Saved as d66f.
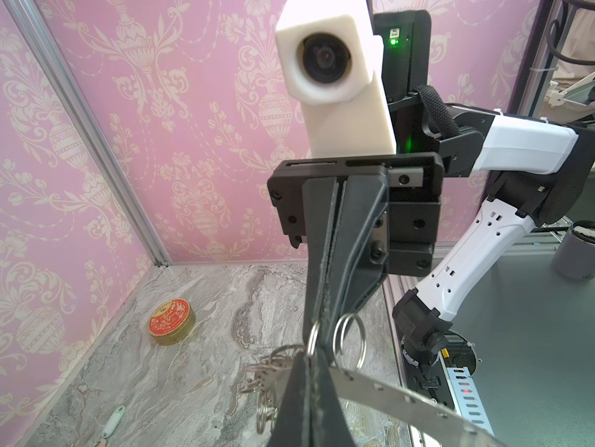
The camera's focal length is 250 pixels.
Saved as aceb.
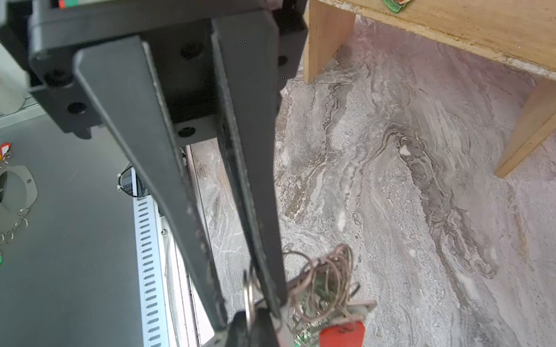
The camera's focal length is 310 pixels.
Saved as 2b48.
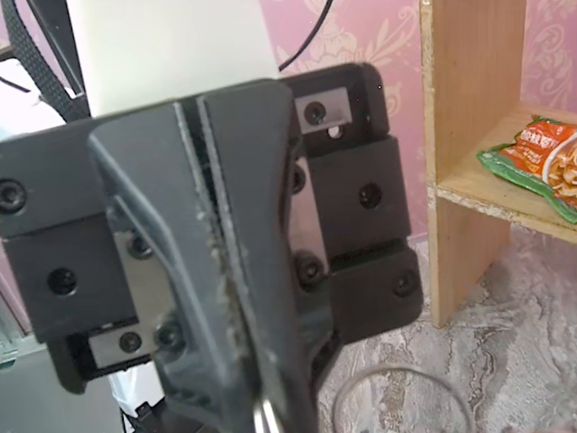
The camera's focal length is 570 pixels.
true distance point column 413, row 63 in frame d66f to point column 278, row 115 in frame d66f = 0.448 m
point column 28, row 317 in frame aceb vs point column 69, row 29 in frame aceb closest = point column 69, row 29 in frame aceb
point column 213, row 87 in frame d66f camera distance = 0.579 m
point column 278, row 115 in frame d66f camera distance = 0.595 m
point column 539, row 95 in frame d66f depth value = 0.467 m
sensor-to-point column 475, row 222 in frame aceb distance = 0.542 m
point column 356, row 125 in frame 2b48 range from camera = 0.154 m
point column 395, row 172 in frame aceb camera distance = 0.591 m
